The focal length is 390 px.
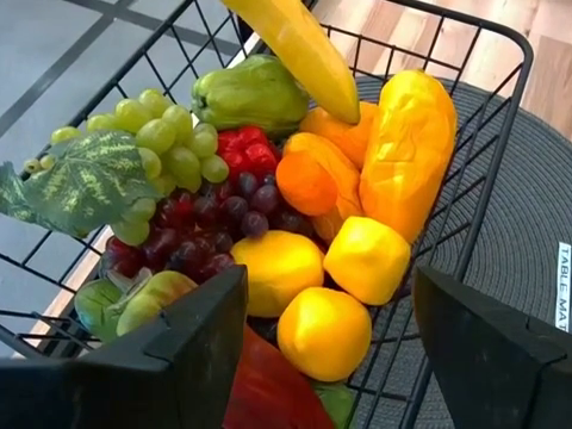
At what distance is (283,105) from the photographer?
30.0 centimetres

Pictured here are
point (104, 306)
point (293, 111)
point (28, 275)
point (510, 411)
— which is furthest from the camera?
point (28, 275)

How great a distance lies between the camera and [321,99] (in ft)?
0.952

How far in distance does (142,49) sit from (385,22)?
0.283m

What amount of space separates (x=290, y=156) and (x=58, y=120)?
1.575 m

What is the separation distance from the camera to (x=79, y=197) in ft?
0.589

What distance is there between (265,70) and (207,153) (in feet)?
0.290

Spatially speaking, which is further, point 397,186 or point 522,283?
point 522,283

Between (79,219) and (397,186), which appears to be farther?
(397,186)

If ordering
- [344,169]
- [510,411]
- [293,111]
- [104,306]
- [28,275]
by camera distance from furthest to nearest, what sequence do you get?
[28,275], [293,111], [344,169], [104,306], [510,411]

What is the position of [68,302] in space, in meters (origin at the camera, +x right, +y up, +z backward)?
(-0.162, -0.065, -0.293)

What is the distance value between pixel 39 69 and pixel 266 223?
6.079 feet

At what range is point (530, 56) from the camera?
224 mm

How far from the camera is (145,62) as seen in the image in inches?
63.29

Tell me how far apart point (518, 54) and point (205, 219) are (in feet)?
1.204

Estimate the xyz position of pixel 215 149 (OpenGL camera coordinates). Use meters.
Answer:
(-0.046, 0.043, -0.257)

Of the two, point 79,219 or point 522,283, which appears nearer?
point 79,219

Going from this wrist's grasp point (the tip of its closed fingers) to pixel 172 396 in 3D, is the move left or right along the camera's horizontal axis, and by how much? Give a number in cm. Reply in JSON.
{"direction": "left", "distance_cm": 3.2}

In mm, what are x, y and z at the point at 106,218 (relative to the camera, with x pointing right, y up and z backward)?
(-85, -2, -187)

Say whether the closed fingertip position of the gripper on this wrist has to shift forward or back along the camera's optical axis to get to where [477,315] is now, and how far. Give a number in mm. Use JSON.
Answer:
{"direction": "back", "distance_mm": 36}

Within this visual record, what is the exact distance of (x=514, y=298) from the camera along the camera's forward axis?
28.0 cm

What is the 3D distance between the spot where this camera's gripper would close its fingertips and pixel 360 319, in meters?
0.116

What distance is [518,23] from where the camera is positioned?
410 millimetres

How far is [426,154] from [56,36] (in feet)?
6.609

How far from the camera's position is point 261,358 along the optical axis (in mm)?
183

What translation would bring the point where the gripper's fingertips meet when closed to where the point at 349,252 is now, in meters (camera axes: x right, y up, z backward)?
(0.021, -0.001, -0.107)

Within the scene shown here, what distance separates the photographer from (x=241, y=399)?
172 mm
